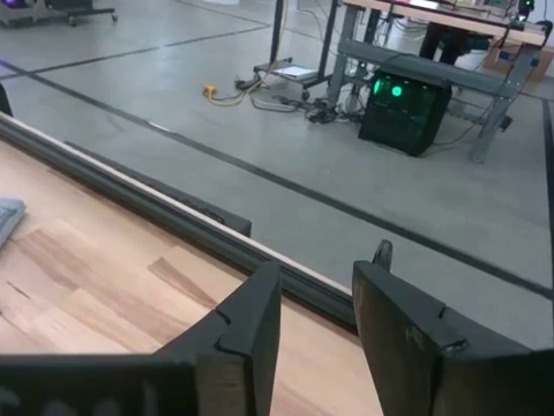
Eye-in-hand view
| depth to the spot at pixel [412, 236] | 5.9 ft |
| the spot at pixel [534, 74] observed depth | 15.2 ft |
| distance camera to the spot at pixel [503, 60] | 8.3 ft |
